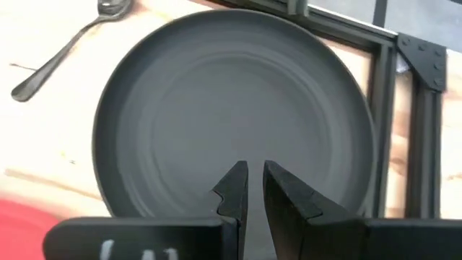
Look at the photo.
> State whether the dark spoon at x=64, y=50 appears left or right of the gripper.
Pretty sure it's left.
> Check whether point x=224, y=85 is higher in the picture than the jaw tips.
Yes.
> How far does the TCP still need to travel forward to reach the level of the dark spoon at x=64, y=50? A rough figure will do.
7 in.
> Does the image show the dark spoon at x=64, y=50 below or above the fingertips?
The dark spoon at x=64, y=50 appears above the fingertips in the image.
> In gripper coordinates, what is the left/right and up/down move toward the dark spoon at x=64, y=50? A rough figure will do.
It's 8 in left and 2 in up in the gripper's frame.
